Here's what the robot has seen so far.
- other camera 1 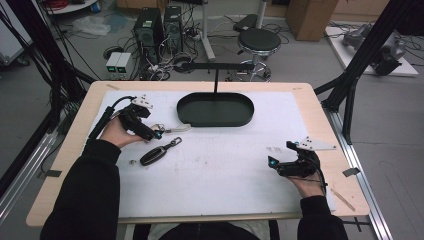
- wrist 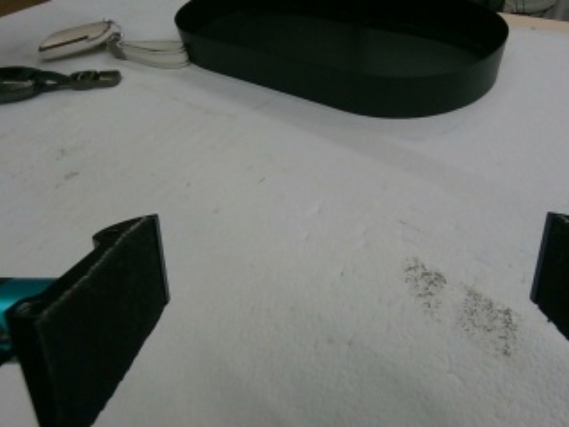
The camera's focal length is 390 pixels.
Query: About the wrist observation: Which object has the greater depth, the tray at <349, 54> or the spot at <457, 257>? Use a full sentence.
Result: Seen from the camera, of the tray at <349, 54> and the spot at <457, 257> the further one is the tray at <349, 54>.
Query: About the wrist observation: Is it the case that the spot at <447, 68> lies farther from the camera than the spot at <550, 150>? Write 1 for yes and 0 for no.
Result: 1
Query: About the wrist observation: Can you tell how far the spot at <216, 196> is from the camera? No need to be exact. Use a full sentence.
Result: The photo places the spot at <216, 196> at a depth of 223 mm.
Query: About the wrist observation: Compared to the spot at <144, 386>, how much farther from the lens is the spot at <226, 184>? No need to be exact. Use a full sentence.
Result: The spot at <226, 184> sits deeper in the scene than the spot at <144, 386>, by 79 mm.
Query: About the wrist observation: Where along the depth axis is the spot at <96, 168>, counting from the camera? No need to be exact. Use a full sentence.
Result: Along the camera's viewing axis, the spot at <96, 168> is 257 mm out.
